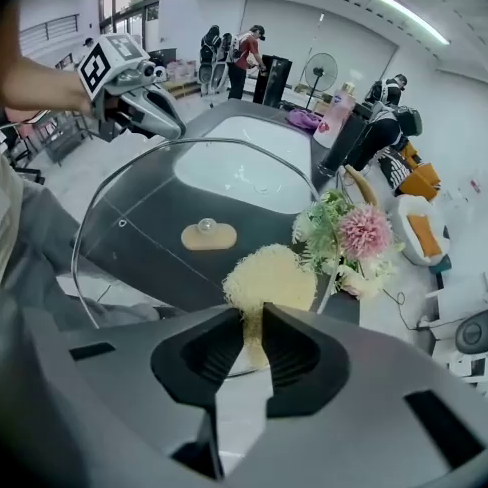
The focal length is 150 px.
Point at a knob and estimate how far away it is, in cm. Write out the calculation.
Position in the image: (206, 236)
Opposite edges: (181, 234), (236, 234)
Size in the image = 236 - 181 = 55 px
Real size ~ 7.8 cm
Distance from the camera = focal length * real size / size in the image = 150 * 7.8 / 55 = 21.3 cm
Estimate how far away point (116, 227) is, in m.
0.181
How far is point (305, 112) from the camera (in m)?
0.501
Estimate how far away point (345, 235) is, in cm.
17.1
